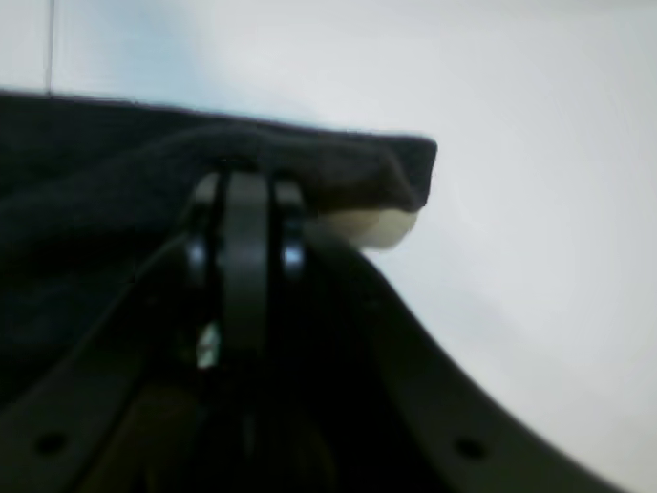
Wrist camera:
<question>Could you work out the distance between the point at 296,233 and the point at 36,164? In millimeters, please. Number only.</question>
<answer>109</answer>
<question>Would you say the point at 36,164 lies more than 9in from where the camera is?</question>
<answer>No.</answer>
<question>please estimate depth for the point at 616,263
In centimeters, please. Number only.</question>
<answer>18.7</answer>
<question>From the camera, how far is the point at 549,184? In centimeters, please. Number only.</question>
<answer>19.1</answer>
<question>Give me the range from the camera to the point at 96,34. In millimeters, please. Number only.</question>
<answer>186</answer>
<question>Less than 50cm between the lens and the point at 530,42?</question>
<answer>Yes.</answer>
